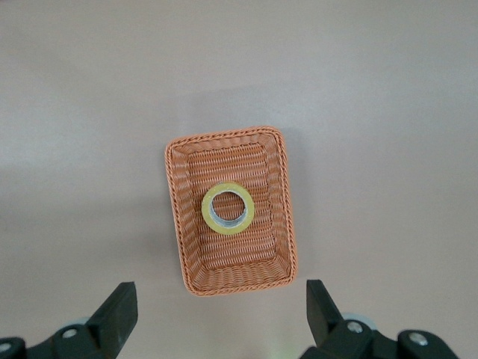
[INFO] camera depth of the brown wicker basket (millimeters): 671
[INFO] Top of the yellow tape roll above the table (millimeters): 50
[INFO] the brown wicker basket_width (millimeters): 244
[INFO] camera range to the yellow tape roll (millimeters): 620
